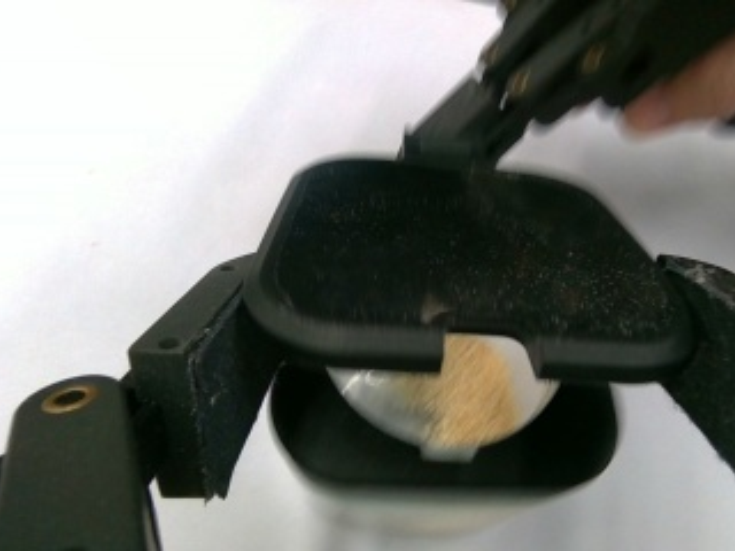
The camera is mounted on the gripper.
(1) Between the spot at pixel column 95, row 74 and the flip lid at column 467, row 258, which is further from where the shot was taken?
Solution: The spot at pixel column 95, row 74.
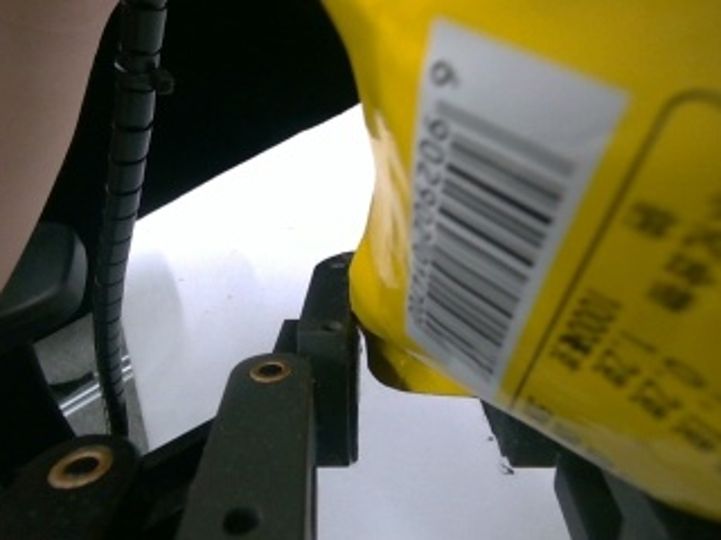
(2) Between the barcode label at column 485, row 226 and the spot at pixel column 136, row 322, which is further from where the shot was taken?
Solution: The spot at pixel column 136, row 322.
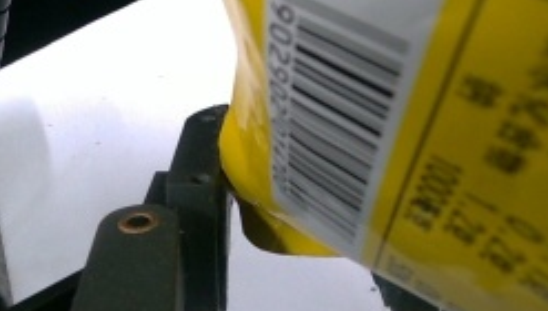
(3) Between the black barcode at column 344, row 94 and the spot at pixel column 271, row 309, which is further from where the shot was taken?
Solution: The spot at pixel column 271, row 309.
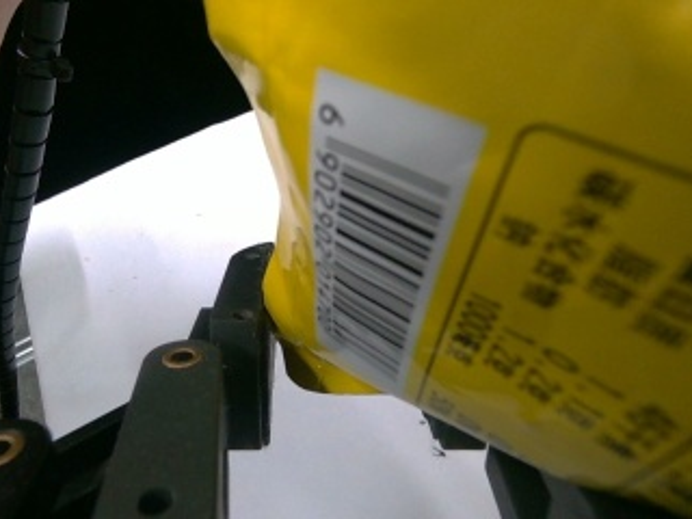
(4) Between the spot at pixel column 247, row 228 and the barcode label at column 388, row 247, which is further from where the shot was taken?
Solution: The spot at pixel column 247, row 228.
